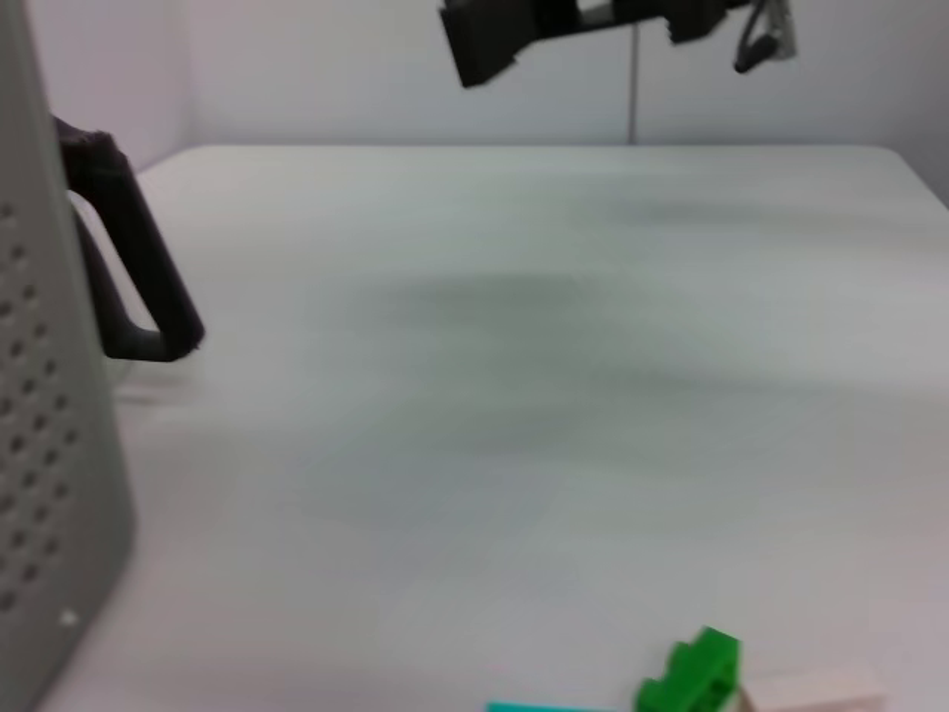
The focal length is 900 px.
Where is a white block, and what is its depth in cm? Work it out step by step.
Position in the image: (848, 689)
Endpoints: (742, 689), (883, 689)
Apparent size = 883 − 742 = 141 px
Actual size ≈ 3.1 cm
Distance from the camera = focal length × actual size / apparent size = 900 × 3.1 / 141 = 19.8 cm
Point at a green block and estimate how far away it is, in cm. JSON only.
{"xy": [700, 681], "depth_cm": 21.5}
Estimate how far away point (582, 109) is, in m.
0.73
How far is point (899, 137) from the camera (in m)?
0.69
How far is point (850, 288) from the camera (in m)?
0.44
